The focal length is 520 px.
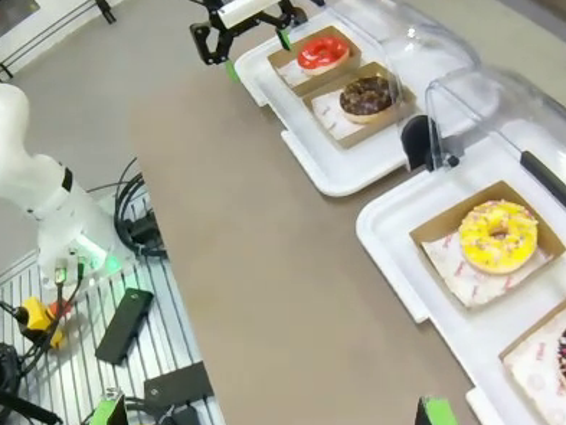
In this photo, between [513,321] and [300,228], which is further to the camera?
[300,228]

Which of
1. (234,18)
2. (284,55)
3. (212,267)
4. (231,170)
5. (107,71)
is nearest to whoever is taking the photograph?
(234,18)

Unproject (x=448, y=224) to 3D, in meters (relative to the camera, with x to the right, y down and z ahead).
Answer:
(0.205, 0.011, 0.626)

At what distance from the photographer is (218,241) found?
0.77 meters

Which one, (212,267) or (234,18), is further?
(212,267)

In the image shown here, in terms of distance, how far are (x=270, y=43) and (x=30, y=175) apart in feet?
1.71

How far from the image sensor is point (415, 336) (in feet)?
1.87

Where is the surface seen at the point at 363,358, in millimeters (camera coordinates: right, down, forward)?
(94, 165, 579)

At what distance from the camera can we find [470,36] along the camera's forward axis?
89.20 inches

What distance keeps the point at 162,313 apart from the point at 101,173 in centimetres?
180.7

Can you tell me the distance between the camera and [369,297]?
62.3cm

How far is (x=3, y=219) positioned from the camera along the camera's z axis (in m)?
2.78

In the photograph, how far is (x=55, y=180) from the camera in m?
0.92

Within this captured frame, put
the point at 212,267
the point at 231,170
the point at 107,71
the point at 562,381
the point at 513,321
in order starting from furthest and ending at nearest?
the point at 107,71 > the point at 231,170 > the point at 212,267 > the point at 513,321 > the point at 562,381

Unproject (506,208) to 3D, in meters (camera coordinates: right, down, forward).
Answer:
(0.268, -0.010, 0.591)

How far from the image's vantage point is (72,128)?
2967 mm

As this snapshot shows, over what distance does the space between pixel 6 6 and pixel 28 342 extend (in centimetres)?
373.7

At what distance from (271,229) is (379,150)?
7.71 inches

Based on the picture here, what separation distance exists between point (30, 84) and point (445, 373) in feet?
13.26

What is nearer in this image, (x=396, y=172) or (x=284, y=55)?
(x=396, y=172)

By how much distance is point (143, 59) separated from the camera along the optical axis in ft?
10.31

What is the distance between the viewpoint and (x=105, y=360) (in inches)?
34.08

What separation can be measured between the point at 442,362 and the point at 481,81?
31.4cm
